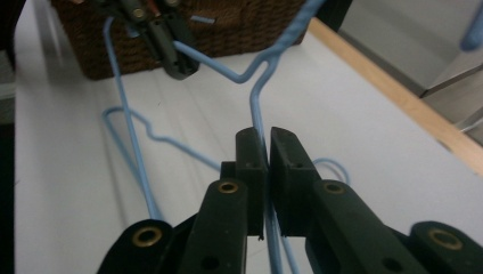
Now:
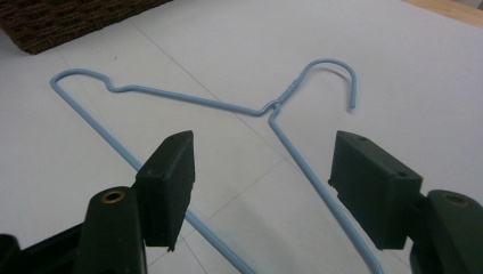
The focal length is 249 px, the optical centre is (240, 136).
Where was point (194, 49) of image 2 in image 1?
[225, 114]
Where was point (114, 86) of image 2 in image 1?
[153, 133]
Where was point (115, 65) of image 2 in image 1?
[158, 111]
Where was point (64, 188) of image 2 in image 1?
[98, 220]
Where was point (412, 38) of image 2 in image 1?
[405, 155]
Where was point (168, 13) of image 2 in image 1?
[211, 70]
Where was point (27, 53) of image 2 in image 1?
[89, 78]
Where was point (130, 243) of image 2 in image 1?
on the gripper
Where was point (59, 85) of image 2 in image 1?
[109, 118]
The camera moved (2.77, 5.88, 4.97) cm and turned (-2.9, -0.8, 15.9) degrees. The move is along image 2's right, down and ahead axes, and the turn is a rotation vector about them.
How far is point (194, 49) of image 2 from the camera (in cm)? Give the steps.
Same point in image 1: (225, 114)
Lens distortion: small
With the camera's turn undone = (225, 114) rotated by (2.9, 0.8, -15.9) degrees = (221, 106)
Parallax in y = 106 - 49 = 57 px
Pixels from centre = 106 - 136 = -30 px
Depth = (focal length * move down - pixels from centre * move ahead) / parallax = (249 * 5.88 - (-30) * 4.97) / 57 = (1464.12 - (-149.1)) / 57 = 1613.22 / 57 = 28.3 cm
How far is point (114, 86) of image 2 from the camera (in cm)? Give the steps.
Same point in image 1: (153, 133)
Lens distortion: small
With the camera's turn undone = (153, 133) rotated by (2.9, 0.8, -15.9) degrees = (158, 144)
Parallax in y = 144 - 86 = 58 px
Pixels from centre = 144 - 136 = 8 px
Depth = (focal length * move down - pixels from centre * move ahead) / parallax = (249 * 5.88 - 8 * 4.97) / 58 = (1464.12 - 39.76) / 58 = 1424.36 / 58 = 24.6 cm
